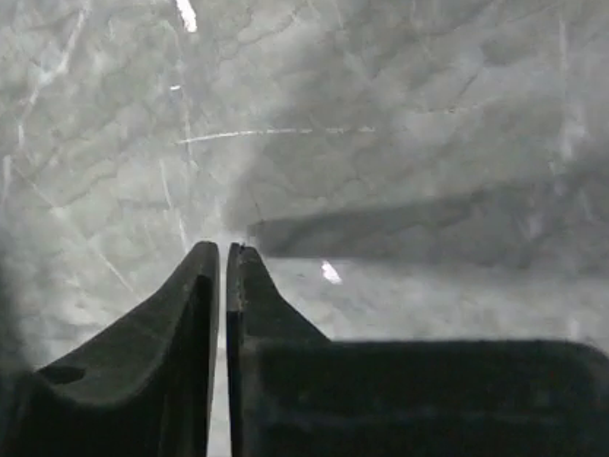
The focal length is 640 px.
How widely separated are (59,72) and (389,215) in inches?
3.42

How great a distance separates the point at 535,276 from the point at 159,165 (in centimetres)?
8.8

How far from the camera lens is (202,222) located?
0.520ft

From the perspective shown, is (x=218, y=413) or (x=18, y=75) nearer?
(x=218, y=413)

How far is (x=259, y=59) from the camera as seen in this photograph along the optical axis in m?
0.12

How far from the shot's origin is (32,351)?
0.774 feet

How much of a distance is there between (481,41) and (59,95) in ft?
0.34

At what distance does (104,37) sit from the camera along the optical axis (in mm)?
137

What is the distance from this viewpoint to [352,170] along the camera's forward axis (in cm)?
13.2

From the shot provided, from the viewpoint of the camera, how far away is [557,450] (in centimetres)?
3.3

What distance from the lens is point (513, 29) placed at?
104mm

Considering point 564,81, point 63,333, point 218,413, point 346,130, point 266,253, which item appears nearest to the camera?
point 218,413

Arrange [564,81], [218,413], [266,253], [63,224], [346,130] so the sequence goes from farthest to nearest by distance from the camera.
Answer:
[63,224]
[266,253]
[346,130]
[564,81]
[218,413]

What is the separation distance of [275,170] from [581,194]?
0.199 ft

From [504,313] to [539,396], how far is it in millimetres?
107

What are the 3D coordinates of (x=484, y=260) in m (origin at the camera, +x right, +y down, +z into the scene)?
(0.036, 0.006, 0.132)

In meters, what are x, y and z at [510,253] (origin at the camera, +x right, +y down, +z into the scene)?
(0.040, 0.005, 0.128)

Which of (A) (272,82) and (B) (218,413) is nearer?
(B) (218,413)

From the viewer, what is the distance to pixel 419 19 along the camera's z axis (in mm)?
108

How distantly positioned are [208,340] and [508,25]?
0.07m

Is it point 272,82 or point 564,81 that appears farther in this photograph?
point 272,82

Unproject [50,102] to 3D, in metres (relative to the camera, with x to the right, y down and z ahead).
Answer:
(-0.066, -0.032, 0.156)

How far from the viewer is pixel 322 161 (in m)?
0.13
